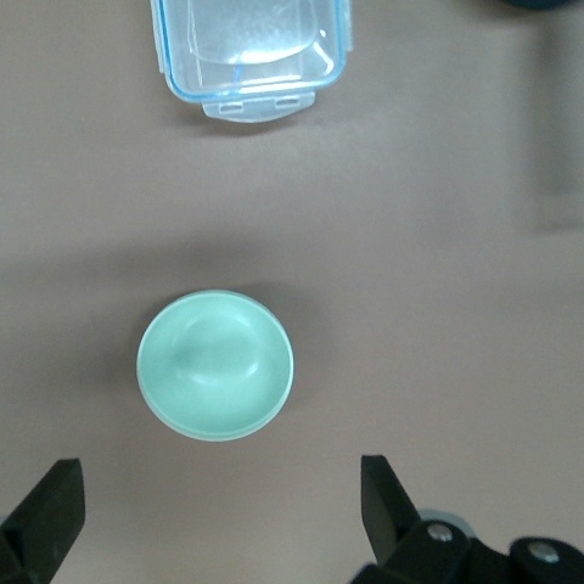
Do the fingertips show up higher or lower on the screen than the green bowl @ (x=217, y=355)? lower
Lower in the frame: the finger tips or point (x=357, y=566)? point (x=357, y=566)
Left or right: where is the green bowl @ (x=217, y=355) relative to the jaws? left
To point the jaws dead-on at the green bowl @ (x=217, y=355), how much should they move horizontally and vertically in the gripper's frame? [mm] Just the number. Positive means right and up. (-21, -31)
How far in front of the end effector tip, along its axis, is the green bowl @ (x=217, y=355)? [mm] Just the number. 278
